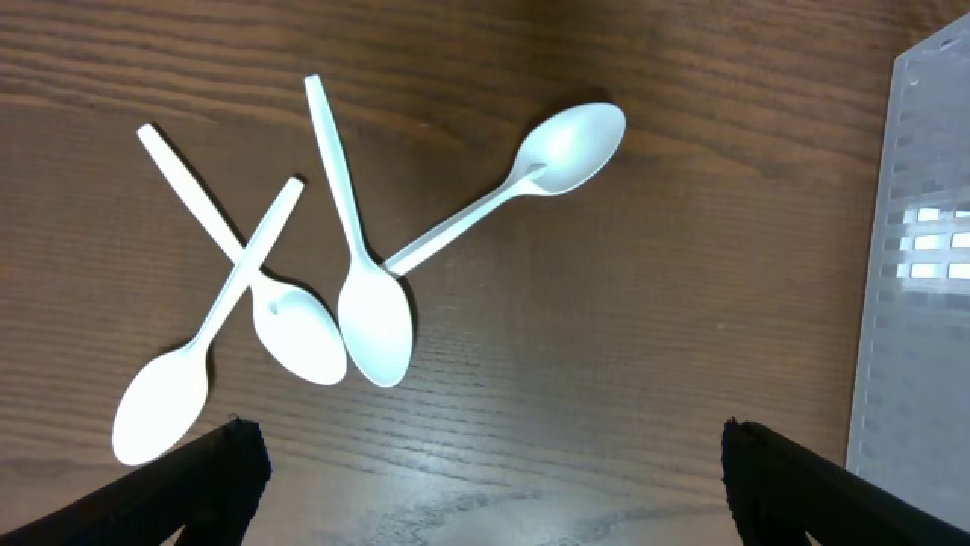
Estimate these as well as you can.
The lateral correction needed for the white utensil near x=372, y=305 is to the left.
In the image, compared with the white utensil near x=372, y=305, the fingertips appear lower.
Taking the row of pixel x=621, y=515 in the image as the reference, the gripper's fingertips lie above it.
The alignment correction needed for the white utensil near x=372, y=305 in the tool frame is 6.1 centimetres left and 5.6 centimetres down.
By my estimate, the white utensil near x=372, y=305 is 25.8 centimetres from the camera.
